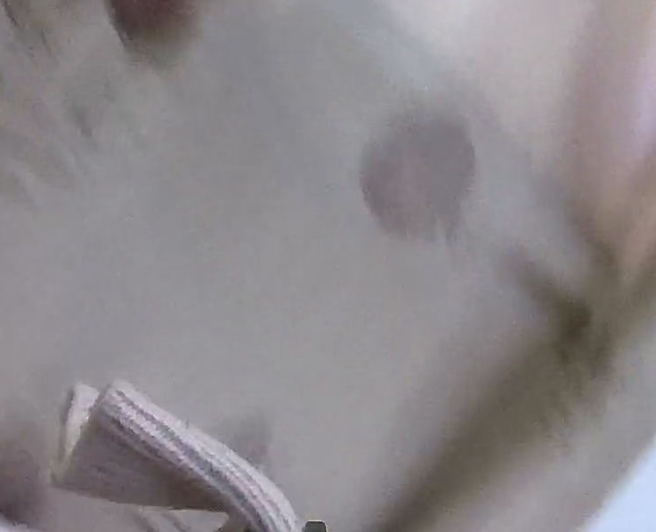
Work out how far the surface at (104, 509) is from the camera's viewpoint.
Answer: The camera is 42.3 centimetres from the surface at (104, 509).
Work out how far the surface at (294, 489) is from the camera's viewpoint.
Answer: The camera is 47.1 centimetres from the surface at (294, 489).
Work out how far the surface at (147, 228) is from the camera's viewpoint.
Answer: The camera is 35.5 centimetres from the surface at (147, 228).
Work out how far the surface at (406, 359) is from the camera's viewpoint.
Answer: The camera is 45.6 centimetres from the surface at (406, 359).
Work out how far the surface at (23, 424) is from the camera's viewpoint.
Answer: The camera is 37.5 centimetres from the surface at (23, 424).
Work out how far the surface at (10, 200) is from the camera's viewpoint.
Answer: The camera is 31.8 centimetres from the surface at (10, 200).
